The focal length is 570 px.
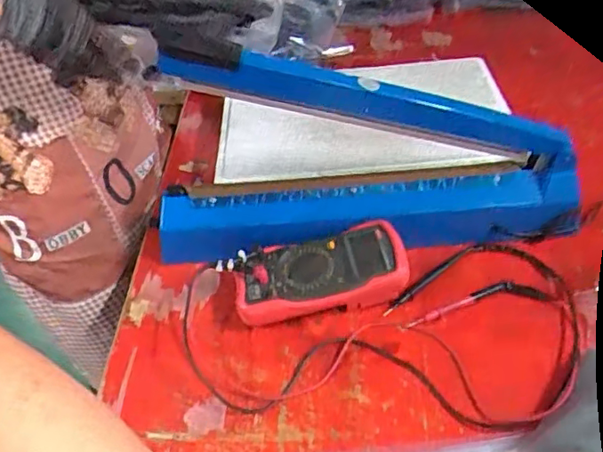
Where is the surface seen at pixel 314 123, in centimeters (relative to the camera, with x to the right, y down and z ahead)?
(1.8, -14.2, 79.4)

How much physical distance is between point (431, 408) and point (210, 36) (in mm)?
472

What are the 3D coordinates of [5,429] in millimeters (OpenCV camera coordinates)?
(-140, 96, 271)

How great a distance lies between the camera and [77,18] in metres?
0.591

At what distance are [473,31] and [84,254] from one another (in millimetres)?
838

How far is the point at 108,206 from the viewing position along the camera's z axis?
2.480ft

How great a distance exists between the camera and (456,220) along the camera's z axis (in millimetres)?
695

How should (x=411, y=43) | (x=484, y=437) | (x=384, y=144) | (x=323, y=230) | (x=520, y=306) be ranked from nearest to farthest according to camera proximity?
(x=484, y=437) < (x=520, y=306) < (x=323, y=230) < (x=384, y=144) < (x=411, y=43)

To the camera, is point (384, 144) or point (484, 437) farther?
point (384, 144)

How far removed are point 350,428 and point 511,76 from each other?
0.927 m

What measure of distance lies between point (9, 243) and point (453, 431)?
0.573m

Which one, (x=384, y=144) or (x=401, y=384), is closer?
(x=401, y=384)

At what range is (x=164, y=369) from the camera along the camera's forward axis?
626 mm

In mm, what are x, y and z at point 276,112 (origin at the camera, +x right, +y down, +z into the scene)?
(-35, -158, 797)

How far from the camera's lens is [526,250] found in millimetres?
709

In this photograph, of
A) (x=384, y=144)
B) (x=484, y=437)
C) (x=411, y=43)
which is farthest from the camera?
(x=411, y=43)

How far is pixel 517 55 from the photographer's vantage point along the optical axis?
46.71 inches

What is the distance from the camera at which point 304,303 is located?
24.96 inches

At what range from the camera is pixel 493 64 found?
1.206 m

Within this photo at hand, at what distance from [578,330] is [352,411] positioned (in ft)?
0.843

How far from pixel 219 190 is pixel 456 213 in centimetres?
29.1

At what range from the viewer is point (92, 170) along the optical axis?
0.734 meters

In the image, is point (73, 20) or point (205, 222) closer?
point (73, 20)
